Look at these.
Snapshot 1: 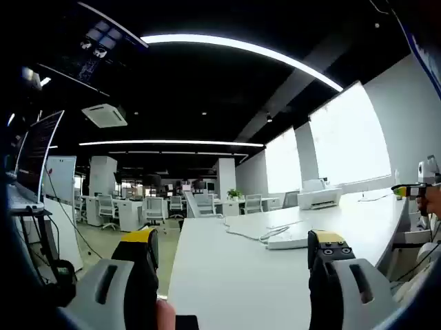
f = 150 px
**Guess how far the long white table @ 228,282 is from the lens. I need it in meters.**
Estimated at 0.23 meters.

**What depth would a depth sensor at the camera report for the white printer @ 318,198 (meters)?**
Approximately 1.10 meters.

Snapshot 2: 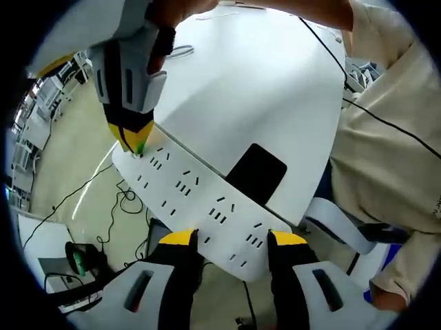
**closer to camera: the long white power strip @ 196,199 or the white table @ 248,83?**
Looks like the long white power strip.

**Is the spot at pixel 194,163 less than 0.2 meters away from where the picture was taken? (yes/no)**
Yes

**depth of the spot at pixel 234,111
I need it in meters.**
0.18 meters or so.

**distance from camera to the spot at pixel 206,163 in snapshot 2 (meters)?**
Close to 0.16 meters.

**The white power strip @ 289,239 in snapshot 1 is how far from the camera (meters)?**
The white power strip @ 289,239 in snapshot 1 sits about 0.39 meters away.

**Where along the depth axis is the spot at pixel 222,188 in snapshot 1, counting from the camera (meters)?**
That's 6.10 meters.

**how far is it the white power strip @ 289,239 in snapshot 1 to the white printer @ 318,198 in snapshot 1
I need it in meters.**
About 0.93 meters, straight-line.

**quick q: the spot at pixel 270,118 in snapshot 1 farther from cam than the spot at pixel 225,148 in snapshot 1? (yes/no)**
No

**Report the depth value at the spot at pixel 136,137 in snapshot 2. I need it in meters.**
It's 0.11 meters away.

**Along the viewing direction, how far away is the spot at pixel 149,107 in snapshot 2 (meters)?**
It's about 0.09 meters away.

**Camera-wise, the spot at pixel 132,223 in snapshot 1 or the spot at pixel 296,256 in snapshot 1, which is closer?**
The spot at pixel 296,256 in snapshot 1 is the nearer one.

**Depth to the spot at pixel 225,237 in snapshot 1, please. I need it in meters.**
Roughly 0.58 meters from the viewpoint.

